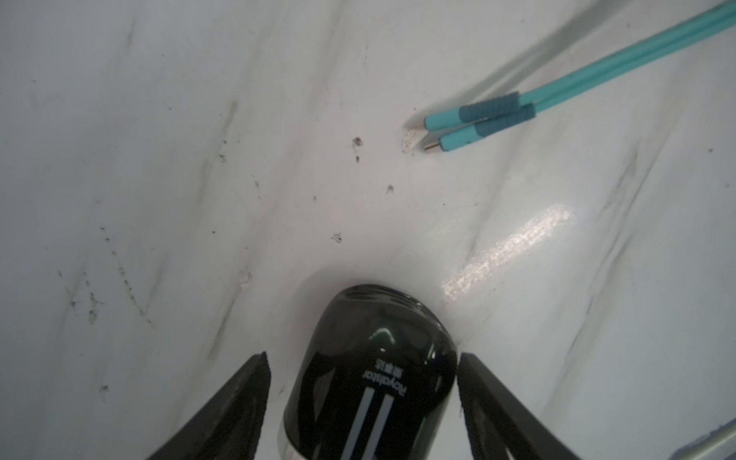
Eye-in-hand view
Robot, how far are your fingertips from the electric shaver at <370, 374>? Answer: about 0.010 m
